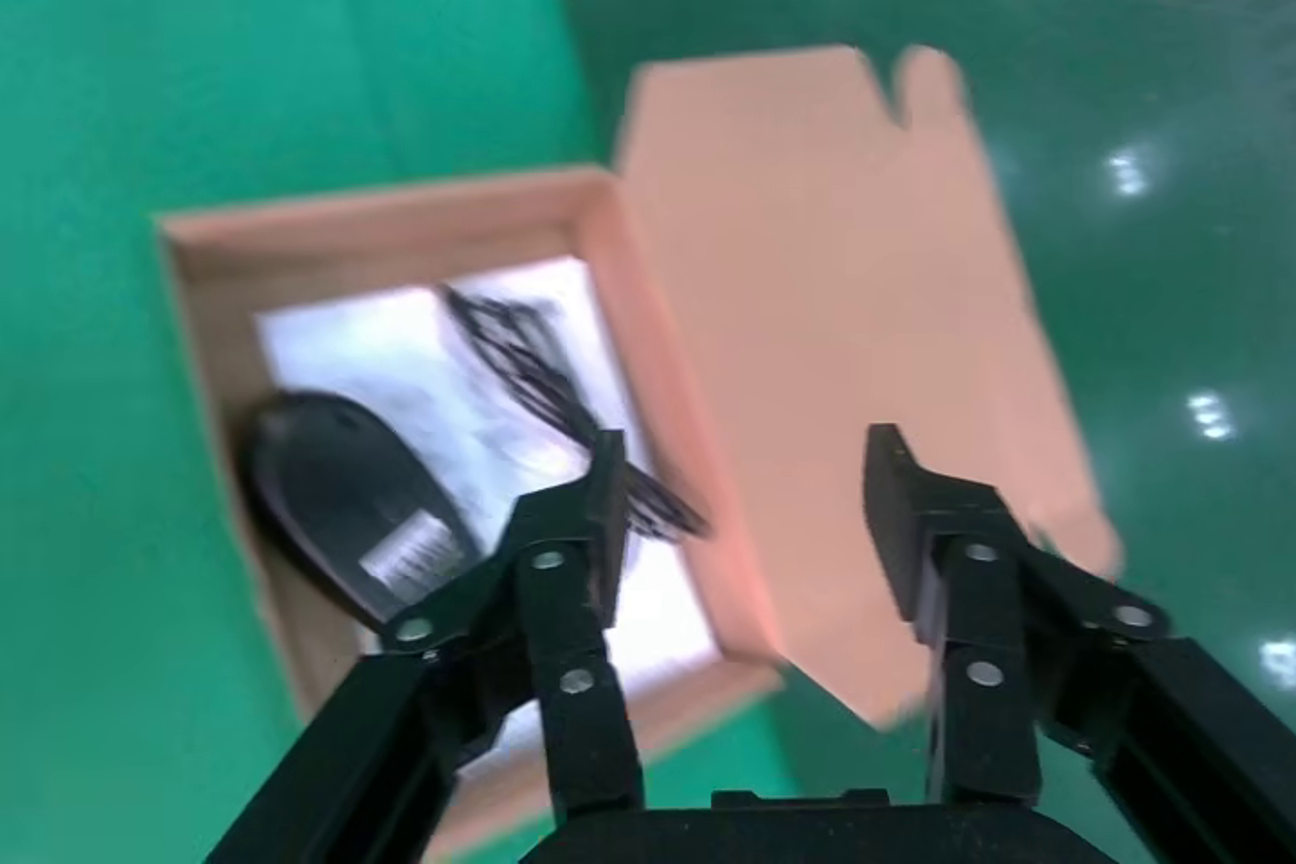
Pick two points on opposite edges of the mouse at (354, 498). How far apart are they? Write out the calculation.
Physical size ≈ 6.1 cm
Opposite edges: (289, 555), (410, 450)
Size in pixels = √((410 − 289)² + (555 − 450)²) = 160 px
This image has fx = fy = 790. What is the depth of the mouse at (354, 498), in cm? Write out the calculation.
Distance from the camera = focal length × physical size / size in pixels = 790 × 6.1 / 160 = 30.1 cm
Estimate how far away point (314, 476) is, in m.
0.307
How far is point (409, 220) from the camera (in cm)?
36.0
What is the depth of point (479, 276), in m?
0.388
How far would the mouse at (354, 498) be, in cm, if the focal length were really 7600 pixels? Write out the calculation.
Distance from the camera = focal length × physical size / size in pixels = 7600 × 6.1 / 160 = 289.8 cm
